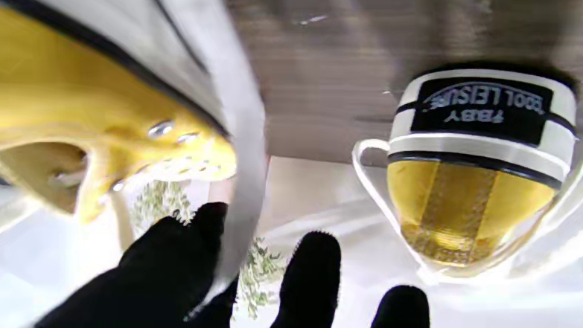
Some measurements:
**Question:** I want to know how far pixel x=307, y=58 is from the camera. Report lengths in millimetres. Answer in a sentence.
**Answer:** It's roughly 157 mm from the lens.

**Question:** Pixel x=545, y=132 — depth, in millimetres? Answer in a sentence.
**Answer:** I'd say 135 mm.

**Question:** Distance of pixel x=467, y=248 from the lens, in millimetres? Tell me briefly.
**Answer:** Roughly 146 mm.

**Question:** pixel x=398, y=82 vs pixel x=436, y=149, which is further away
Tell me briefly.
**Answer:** Farther: pixel x=398, y=82

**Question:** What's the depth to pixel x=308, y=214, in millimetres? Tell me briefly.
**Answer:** 501 mm, roughly.

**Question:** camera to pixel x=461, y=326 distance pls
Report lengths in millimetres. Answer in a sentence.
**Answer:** That's 425 mm.

